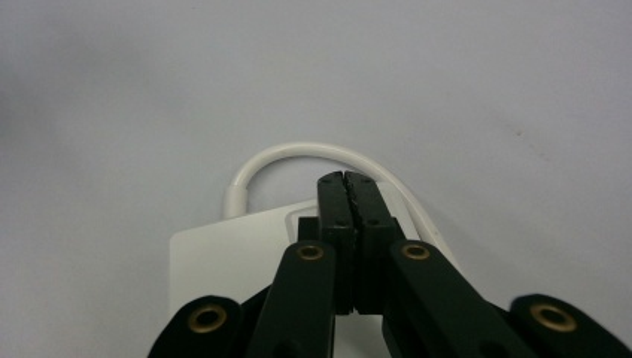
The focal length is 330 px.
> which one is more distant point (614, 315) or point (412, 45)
point (412, 45)
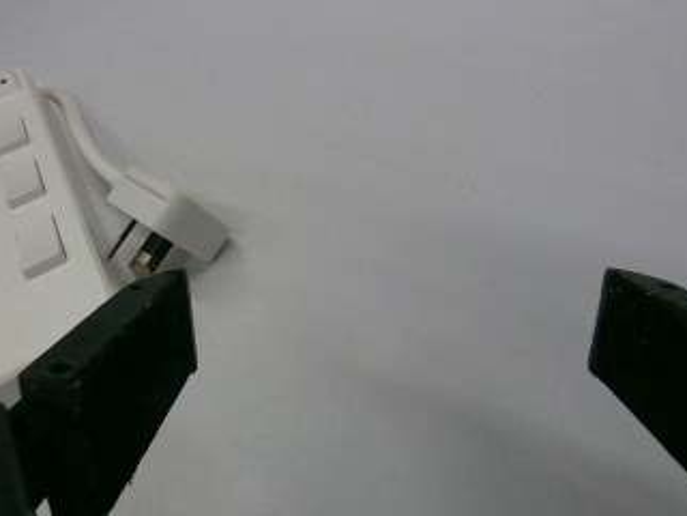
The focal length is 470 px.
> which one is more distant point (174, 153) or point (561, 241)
point (174, 153)
